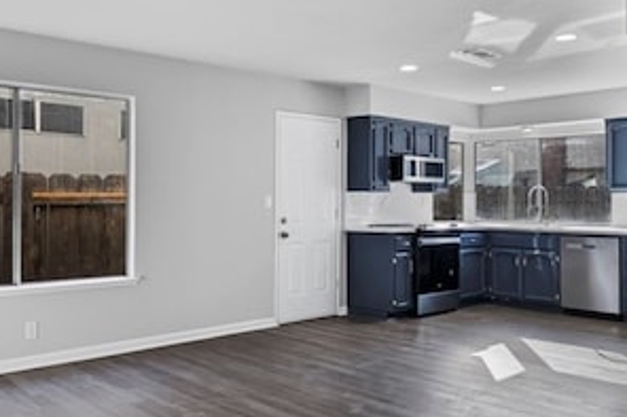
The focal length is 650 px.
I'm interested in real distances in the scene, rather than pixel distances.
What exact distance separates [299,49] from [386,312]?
9.73 ft

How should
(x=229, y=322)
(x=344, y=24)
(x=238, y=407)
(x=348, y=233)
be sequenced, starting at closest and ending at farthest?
(x=238, y=407)
(x=344, y=24)
(x=229, y=322)
(x=348, y=233)

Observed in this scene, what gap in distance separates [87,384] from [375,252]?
3548 mm

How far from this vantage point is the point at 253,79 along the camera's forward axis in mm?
6314

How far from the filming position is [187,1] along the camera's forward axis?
412cm

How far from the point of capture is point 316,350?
5420 millimetres

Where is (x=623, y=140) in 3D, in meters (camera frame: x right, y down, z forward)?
(3.36, -0.73, 7.42)

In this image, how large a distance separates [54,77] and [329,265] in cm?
349

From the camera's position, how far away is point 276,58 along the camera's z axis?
574cm

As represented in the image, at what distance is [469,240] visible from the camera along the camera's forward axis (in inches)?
311

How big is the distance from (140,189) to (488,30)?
298cm

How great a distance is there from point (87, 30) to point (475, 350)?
394 centimetres

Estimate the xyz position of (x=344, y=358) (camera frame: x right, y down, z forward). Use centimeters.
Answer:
(23, 119, 514)

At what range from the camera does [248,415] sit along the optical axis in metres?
3.69

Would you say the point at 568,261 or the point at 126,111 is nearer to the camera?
the point at 126,111

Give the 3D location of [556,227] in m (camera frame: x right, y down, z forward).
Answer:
(2.74, 0.23, 7.65)

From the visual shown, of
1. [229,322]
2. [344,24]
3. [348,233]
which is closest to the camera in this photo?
[344,24]

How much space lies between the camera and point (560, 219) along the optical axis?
8314 mm

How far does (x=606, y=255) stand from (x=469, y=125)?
2499 millimetres

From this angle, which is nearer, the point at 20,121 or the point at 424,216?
the point at 20,121

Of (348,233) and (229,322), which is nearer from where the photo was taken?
(229,322)

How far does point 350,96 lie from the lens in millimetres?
7313

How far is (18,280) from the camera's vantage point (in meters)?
4.70
